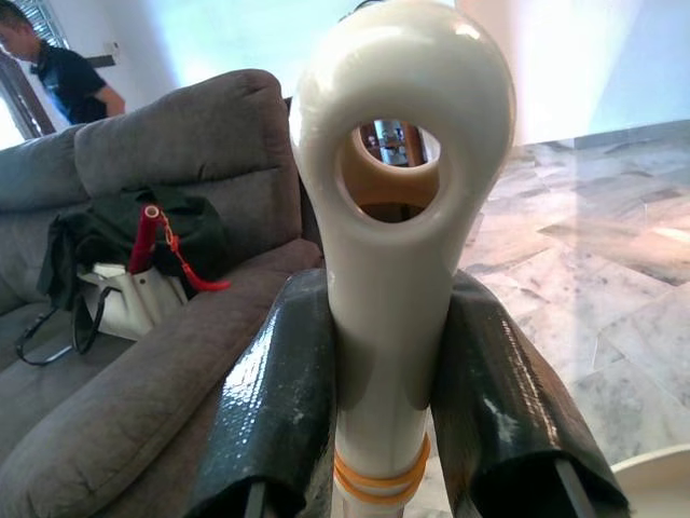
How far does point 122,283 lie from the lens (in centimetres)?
87.8

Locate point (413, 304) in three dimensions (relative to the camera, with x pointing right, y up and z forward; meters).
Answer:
(0.010, -0.008, 0.068)

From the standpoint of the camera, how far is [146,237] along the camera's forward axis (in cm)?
77.4

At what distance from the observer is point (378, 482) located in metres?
0.10

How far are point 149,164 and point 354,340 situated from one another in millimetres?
1087

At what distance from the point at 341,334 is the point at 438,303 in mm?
17

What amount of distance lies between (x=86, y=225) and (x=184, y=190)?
0.21 metres

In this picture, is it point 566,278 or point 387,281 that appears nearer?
point 387,281

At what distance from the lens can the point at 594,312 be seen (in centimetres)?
125.0

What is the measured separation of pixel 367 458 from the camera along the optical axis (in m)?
0.09

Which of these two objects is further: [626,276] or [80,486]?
[626,276]

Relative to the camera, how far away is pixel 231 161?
93.3 centimetres

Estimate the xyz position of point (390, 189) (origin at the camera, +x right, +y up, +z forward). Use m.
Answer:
(0.007, 0.011, 0.070)

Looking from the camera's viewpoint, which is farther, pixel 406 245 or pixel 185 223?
pixel 185 223

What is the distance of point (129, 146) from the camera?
1043mm

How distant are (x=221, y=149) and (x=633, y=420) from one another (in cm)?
105.2

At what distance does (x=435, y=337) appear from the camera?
74 millimetres

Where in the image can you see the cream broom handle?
(399,216)
